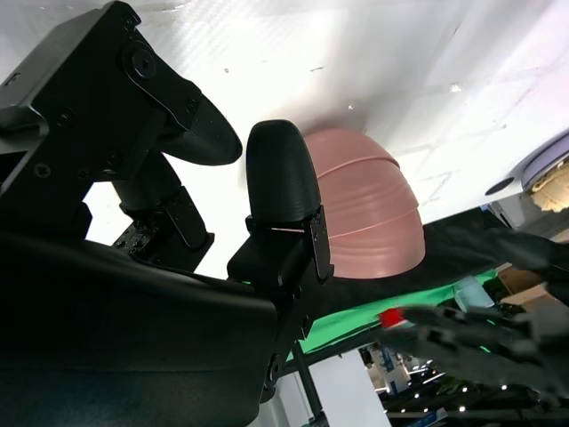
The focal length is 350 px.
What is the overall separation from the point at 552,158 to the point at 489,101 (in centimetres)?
25.5

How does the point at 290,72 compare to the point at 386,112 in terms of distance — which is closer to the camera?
the point at 290,72

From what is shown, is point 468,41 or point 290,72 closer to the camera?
point 290,72

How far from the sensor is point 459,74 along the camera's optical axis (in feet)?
1.133

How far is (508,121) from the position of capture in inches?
19.46

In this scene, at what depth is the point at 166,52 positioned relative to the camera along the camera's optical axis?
8.04 inches

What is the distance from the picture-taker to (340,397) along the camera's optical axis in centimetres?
165.8

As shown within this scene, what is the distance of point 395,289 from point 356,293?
0.090 m

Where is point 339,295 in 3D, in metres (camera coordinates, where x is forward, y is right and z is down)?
(0.794, 0.118, 0.180)

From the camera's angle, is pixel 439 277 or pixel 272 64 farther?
pixel 439 277

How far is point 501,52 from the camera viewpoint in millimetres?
344

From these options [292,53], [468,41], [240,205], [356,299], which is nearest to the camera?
[292,53]

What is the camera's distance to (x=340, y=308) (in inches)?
30.74

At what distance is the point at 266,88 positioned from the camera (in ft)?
0.853

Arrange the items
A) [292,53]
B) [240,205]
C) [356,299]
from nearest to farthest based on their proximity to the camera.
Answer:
[292,53]
[240,205]
[356,299]

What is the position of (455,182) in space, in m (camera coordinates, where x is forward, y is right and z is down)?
(0.640, 0.309, -0.061)

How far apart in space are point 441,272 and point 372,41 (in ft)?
2.337

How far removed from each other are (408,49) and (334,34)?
0.261ft

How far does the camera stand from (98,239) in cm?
33.5

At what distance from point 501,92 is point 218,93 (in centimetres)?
35.2

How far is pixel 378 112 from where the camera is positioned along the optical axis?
0.346 meters

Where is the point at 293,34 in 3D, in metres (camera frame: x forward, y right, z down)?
(0.229, 0.005, -0.120)

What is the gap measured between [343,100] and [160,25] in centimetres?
16.9
